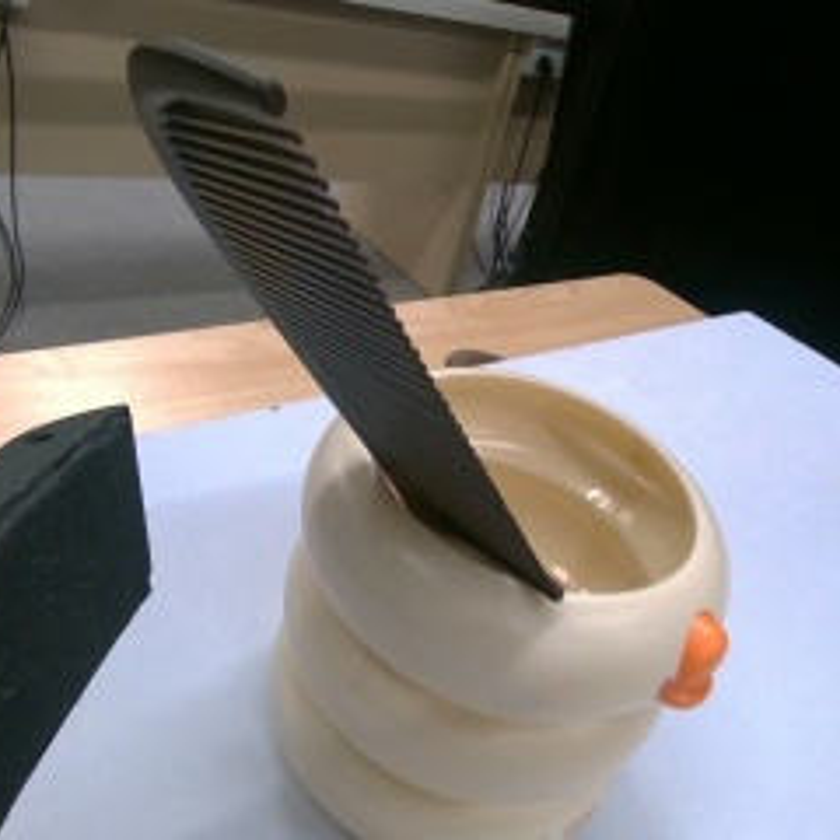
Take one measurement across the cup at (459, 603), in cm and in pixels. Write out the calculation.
True size ≈ 10.2 cm
Opposite edges: (285, 603), (726, 603)
Size in pixels = 726 - 285 = 441 px
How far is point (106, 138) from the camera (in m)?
1.316
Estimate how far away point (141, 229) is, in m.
1.931
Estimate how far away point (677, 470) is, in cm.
19.1
